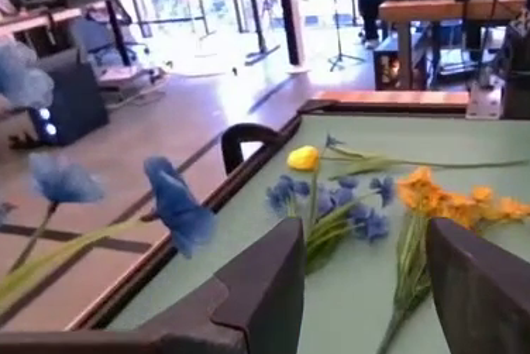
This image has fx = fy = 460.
Getting the TCP in line with the stem located at (x=398, y=318) takes 0.053 m to the right and 0.203 m down.
The approach depth from the fingertips to the blue blossom located at (x=66, y=184) is about 0.073 m.
The lateral offset of the blue blossom located at (x=66, y=184) from the gripper fingertips is 0.114 m to the left.
